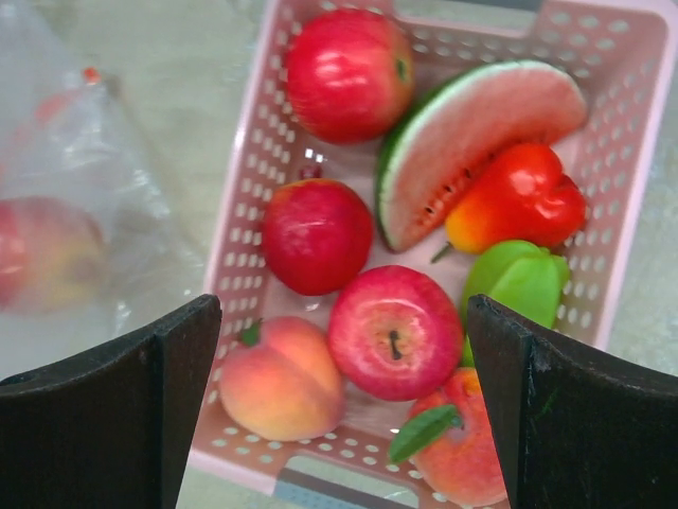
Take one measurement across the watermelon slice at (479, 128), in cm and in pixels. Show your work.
Physical size: about 13.1 cm
Edges: (376, 203), (561, 70)
Size in pixels = sqrt((561 - 376)^2 + (203 - 70)^2) = 228 px
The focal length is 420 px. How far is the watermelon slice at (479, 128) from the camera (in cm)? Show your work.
Depth = focal length * physical size / size in pixels = 420 * 13.1 / 228 = 24.1 cm
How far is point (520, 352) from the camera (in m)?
0.104
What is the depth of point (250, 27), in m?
0.318
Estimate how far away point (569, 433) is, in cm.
8.2
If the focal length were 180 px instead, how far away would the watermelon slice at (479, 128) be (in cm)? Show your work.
Depth = focal length * physical size / size in pixels = 180 * 13.1 / 228 = 10.3 cm
